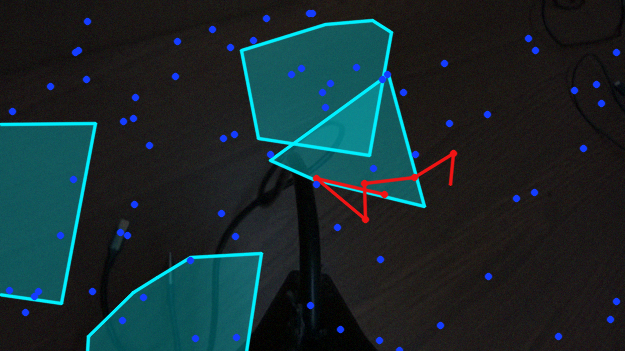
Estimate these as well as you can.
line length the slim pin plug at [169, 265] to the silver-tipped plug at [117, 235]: 0.058m.
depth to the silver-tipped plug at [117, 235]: 0.304m.
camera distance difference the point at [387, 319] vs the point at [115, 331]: 0.074m.
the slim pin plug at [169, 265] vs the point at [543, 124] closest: The slim pin plug at [169, 265].
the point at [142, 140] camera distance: 0.333m.
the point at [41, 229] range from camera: 0.289m.
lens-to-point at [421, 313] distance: 0.372m.
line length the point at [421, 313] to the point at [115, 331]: 0.321m.
